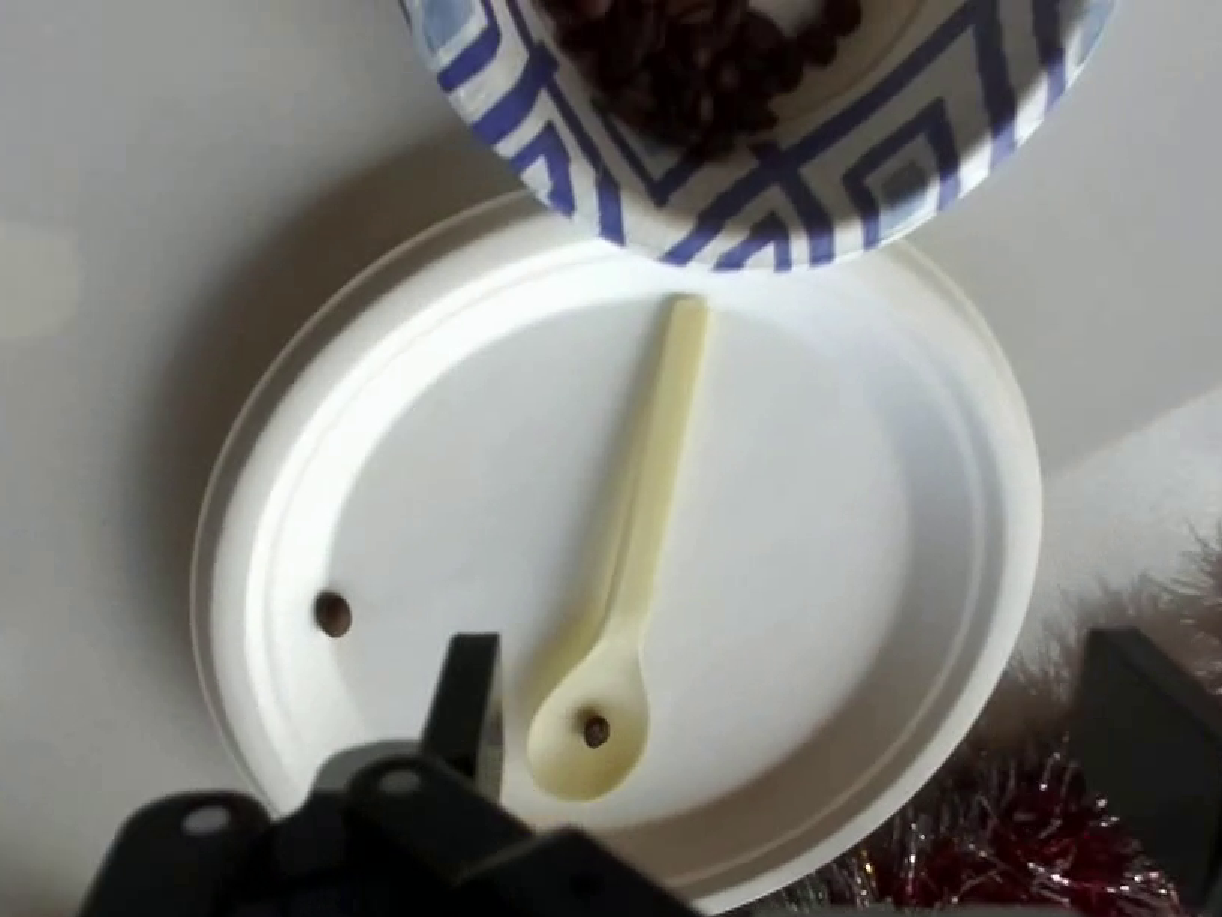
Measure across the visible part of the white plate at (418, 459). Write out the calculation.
Actual span ≈ 21.4 cm
Opposite edges: (226, 448), (1018, 625)
Apparent span = √((1018 − 226)² + (625 − 448)²) = 812 px
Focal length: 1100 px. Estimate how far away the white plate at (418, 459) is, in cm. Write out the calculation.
Depth = focal length × actual span ÷ apparent span = 1100 × 21.4 ÷ 812 = 29.0 cm
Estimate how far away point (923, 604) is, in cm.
31.4
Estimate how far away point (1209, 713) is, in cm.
13.1
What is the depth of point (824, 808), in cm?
33.8
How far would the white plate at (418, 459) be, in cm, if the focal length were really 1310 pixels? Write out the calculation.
Depth = focal length × actual span ÷ apparent span = 1310 × 21.4 ÷ 812 = 34.5 cm
